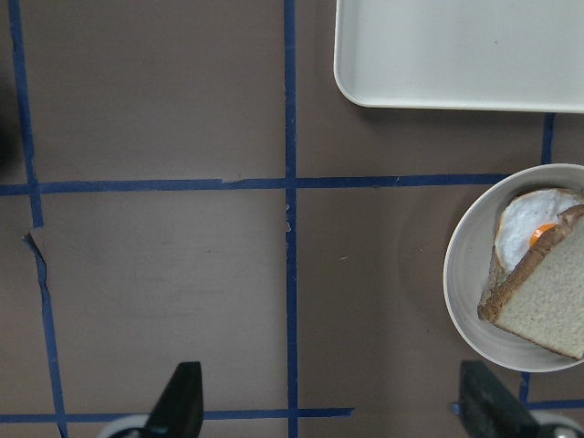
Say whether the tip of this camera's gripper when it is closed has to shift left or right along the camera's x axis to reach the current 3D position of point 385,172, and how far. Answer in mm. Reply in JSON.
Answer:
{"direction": "right", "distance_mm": 72}

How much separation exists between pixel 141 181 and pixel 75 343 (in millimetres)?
180

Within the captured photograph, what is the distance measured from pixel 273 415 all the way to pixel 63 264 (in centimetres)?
26.0

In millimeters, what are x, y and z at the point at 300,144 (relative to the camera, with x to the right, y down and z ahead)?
(4, -68, 391)

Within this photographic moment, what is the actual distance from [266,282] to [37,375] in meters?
0.254

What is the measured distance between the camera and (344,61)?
37.6 centimetres

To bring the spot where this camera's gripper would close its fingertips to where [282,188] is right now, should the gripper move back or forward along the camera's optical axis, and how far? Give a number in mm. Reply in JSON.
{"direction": "forward", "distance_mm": 237}

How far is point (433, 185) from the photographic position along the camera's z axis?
0.399 metres

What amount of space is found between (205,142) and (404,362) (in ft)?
0.964

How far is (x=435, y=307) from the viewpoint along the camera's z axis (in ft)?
1.380

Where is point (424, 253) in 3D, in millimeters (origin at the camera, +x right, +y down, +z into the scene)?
(125, 34, 410)

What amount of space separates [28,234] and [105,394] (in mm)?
178

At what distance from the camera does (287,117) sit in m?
0.386

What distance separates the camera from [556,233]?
1.176ft

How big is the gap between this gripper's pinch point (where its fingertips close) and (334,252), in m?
0.251

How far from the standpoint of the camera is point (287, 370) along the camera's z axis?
43.0cm

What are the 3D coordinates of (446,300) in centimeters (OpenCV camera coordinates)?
(13.8, 7.6, 38.7)

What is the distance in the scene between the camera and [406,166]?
39.5 cm

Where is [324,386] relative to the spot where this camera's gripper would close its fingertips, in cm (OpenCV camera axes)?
(1.7, 11.4, 27.3)

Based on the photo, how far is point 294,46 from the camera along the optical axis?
37.6 cm

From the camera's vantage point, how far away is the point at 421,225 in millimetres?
406

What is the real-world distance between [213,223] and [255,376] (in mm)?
164

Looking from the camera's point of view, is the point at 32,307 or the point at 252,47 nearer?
the point at 252,47

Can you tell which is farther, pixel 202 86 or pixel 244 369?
pixel 244 369
